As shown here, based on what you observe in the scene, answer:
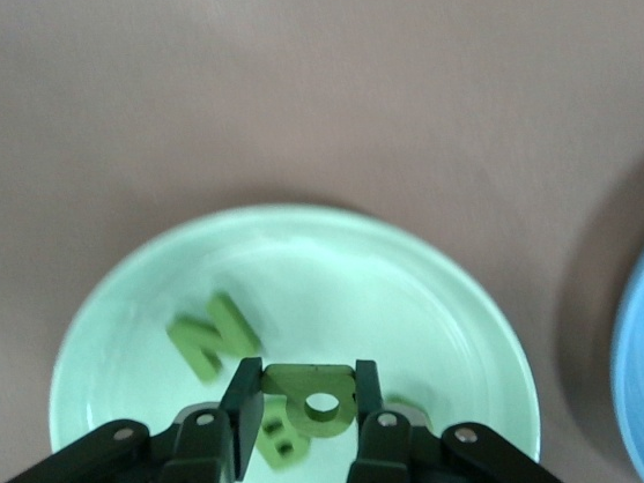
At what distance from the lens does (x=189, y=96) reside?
0.589ft

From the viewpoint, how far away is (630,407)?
181mm

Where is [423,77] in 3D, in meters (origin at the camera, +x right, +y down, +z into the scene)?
(0.040, -0.064, 0.173)

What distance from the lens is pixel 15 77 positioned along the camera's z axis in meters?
0.18

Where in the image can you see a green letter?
(311, 402)

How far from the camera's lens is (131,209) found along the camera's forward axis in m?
0.19

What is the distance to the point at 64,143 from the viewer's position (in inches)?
7.34

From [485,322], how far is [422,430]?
65mm

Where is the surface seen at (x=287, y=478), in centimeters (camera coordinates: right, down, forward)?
(-1.6, 11.2, 21.2)

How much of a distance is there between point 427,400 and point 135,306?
0.431ft

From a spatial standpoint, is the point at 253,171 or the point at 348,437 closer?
the point at 253,171

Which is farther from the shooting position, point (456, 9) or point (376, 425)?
point (456, 9)

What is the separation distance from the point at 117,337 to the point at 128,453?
9.3 centimetres

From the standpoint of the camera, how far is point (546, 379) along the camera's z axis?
200 mm

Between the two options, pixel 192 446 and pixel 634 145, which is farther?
pixel 634 145

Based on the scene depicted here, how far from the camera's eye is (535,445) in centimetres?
17.7

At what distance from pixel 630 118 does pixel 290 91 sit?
5.36 inches

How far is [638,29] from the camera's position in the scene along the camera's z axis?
0.17 m
